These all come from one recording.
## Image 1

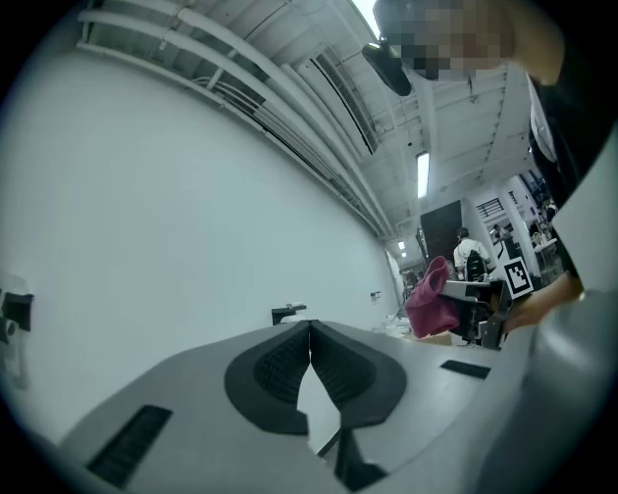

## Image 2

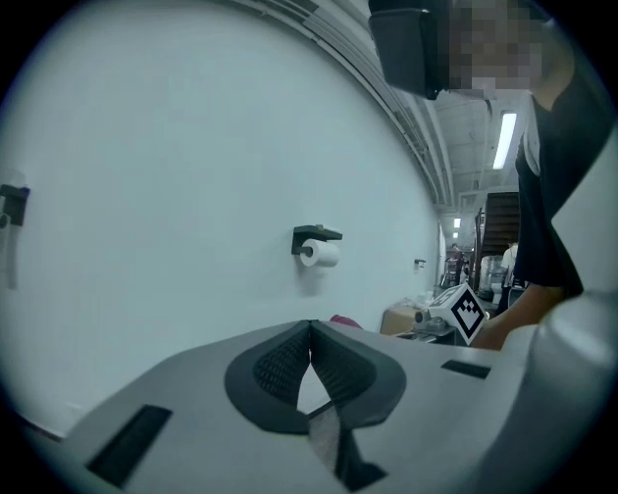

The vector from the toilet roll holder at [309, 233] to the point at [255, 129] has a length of forty-one centimetres.
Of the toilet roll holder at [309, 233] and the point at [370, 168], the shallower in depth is the toilet roll holder at [309, 233].
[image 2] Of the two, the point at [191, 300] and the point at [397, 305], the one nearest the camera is the point at [191, 300].
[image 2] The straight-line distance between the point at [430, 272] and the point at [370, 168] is two hundred seventy-one centimetres.
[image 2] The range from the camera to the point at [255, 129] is forty-two centimetres.
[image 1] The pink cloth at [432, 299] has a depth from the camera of nineteen centimetres.
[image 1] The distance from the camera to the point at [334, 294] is one hundred twenty-two centimetres.
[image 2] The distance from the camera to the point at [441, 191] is two hundred thirty-one centimetres.
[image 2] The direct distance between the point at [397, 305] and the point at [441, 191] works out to two hundred eighty centimetres.
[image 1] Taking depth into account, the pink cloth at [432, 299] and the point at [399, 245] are four hundred eighty-three centimetres apart.
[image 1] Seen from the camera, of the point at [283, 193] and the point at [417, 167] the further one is the point at [417, 167].
